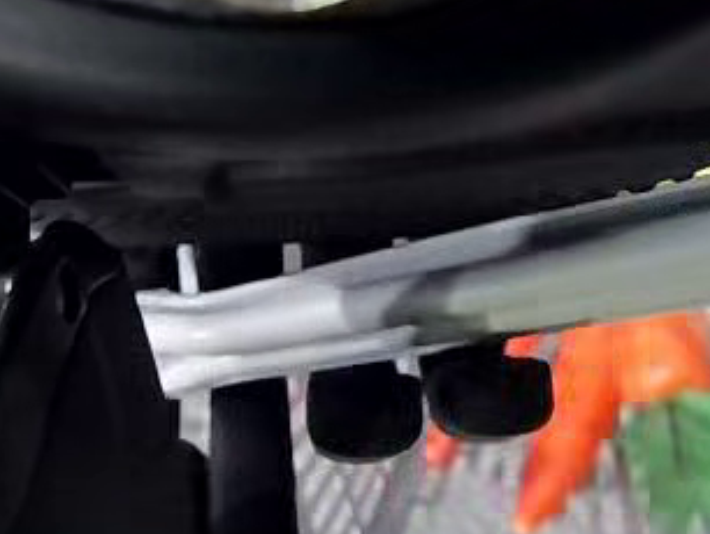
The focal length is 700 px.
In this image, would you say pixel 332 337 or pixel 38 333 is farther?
pixel 332 337

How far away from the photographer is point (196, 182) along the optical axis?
6.6 centimetres

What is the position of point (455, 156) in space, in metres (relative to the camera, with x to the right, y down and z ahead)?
(0.008, -0.009, 0.064)

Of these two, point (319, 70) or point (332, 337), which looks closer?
point (319, 70)

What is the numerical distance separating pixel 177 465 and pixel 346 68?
0.050m

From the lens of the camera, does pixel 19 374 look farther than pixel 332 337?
No

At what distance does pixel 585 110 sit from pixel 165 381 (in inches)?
2.83

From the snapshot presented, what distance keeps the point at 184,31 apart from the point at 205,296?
6.1 centimetres

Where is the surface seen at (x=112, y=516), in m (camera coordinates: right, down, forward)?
(-0.023, 0.024, 0.064)

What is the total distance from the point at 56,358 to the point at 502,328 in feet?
0.210

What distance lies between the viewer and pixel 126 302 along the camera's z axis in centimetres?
7.0

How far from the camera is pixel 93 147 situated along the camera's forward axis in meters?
0.056

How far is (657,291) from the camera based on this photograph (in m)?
0.097

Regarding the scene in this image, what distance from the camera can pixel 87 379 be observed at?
61 millimetres

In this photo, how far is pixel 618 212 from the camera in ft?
0.320

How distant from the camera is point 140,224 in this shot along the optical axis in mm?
78

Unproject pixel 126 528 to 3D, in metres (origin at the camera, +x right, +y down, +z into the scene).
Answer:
(-0.023, 0.026, 0.066)

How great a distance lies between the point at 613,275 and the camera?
0.097 meters

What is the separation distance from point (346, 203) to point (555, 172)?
0.064 feet

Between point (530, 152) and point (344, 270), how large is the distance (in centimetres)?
4.3

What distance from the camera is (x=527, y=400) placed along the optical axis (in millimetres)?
119
